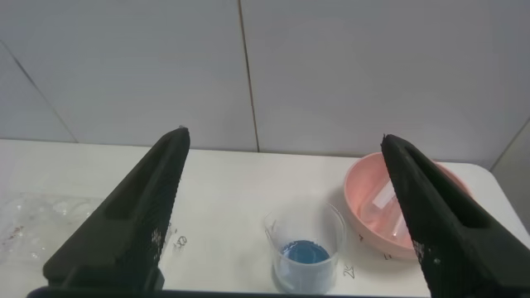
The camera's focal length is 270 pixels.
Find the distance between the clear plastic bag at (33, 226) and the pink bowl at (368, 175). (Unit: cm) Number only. 54.0
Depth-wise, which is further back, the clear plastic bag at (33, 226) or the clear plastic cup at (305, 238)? clear plastic bag
